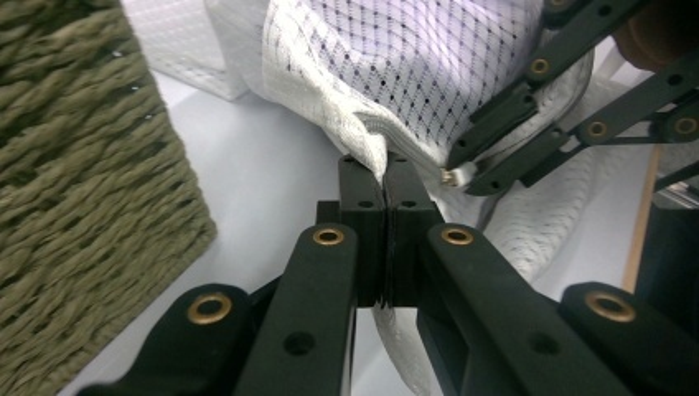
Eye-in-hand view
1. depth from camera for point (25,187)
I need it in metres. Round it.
approximately 0.08 metres
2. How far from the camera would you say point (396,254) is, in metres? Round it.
approximately 0.08 metres
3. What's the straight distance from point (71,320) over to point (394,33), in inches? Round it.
approximately 6 inches
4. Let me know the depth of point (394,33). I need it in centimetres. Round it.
approximately 13 centimetres
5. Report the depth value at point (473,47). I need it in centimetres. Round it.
approximately 13 centimetres
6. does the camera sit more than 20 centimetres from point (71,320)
no
